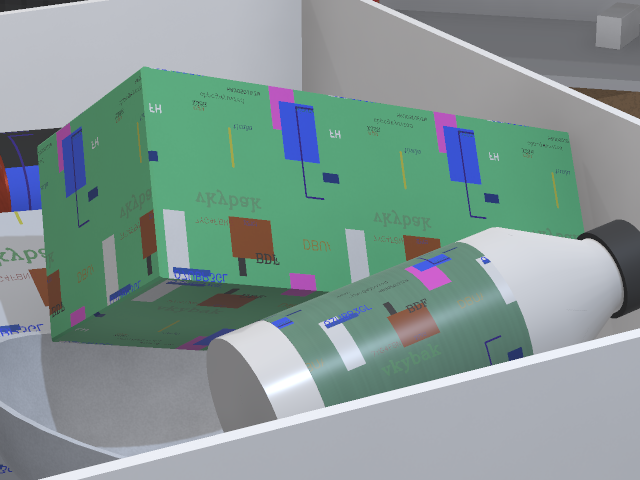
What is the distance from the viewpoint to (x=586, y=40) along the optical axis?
100.79 inches

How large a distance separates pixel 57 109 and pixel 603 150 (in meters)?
0.26

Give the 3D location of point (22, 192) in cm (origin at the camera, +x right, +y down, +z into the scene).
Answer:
(-11.3, -1.8, 73.3)

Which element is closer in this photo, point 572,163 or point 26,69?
point 572,163

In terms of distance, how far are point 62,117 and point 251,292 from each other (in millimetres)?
260

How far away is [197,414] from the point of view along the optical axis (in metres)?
0.68

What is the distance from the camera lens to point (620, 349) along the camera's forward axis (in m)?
0.51

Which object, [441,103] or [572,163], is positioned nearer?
[572,163]

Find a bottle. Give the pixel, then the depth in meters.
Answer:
(427,321), 0.581 meters

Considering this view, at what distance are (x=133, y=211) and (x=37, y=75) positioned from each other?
247 mm

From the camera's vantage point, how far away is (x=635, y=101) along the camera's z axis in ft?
8.44

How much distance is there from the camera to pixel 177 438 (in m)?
0.67

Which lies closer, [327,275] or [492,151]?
[327,275]

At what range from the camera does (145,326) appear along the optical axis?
64.3cm

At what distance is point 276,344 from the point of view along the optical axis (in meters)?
0.57

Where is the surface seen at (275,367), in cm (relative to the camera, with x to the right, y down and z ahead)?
(-1.3, 3.7, 56.5)

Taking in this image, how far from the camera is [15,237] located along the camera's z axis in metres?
0.71
